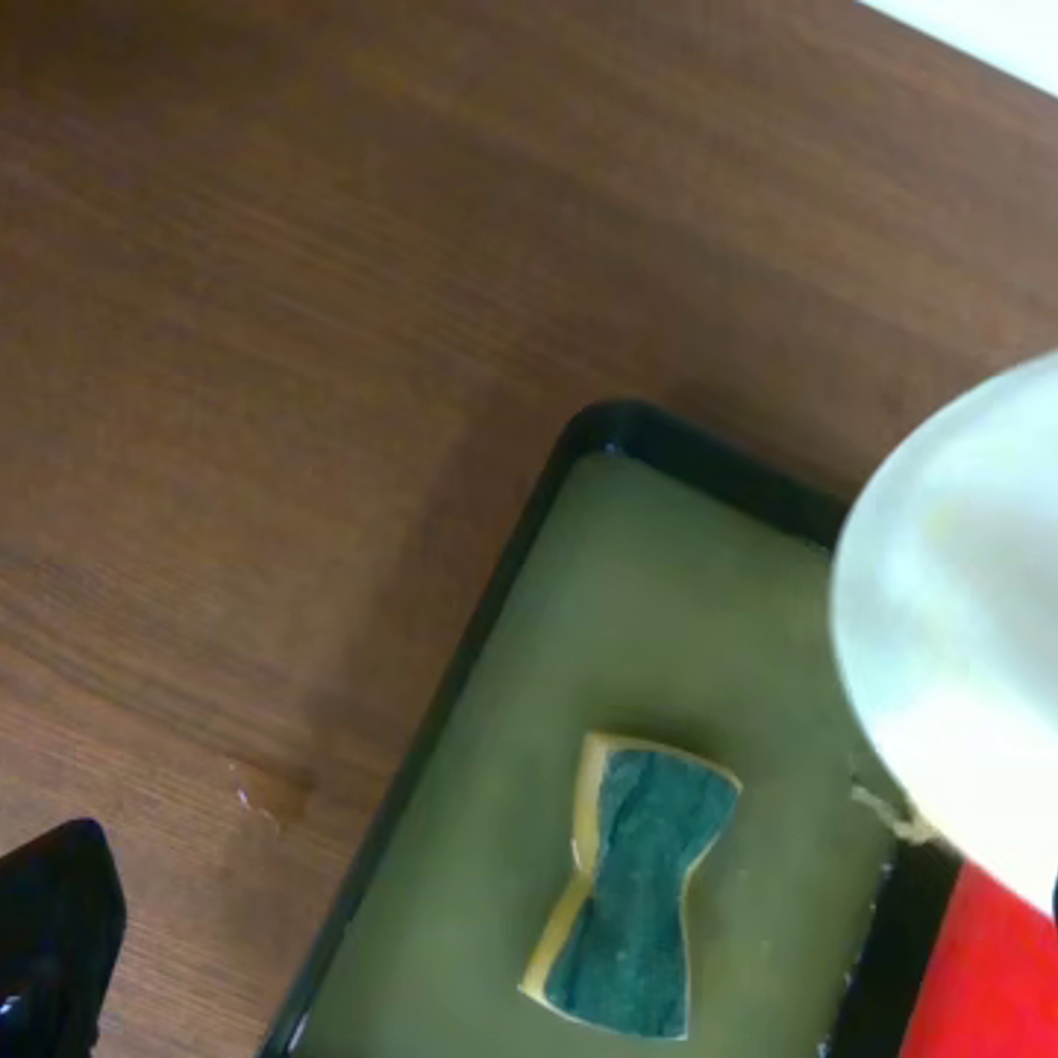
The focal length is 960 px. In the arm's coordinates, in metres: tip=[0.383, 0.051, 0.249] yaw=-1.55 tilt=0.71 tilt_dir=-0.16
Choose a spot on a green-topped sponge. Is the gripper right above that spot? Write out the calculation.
Green-topped sponge: at (656, 797)
Spot straight below the gripper: (480, 790)
Gap right in the picture ≈ 0.059 m
Gap up in the picture ≈ -0.001 m
Picture right, in the arm's axes = (cos(yaw), sin(yaw)) = (cos(-1.55), sin(-1.55)) = (0.021, -1.000)
Picture up, in the arm's axes = (-sin(yaw), cos(yaw)) = (1.000, 0.021)
Move = gap right * picture right + gap up * picture up = 0.059 * (0.021, -1.000) + (-0.001) * (1.000, 0.021) = (0.000, -0.059) m
New position = tip + move = (0.383, 0.051) + (0.000, -0.059) = (0.383, -0.008) m
Length of the move = sqrt(0.000^2 + (-0.059)^2) = 0.059 m
Lined up (within 0.02 m)? 0.059 >= 0.02, so no
